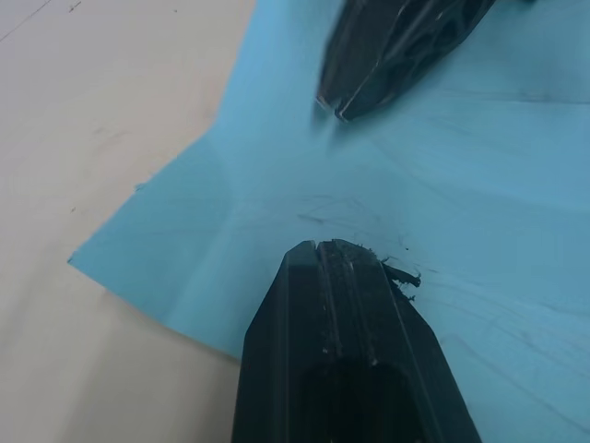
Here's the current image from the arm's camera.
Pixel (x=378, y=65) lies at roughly 9 centimeters from the camera.
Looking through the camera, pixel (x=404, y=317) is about 7 centimeters away.
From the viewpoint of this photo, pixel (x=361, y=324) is 6 centimeters away.
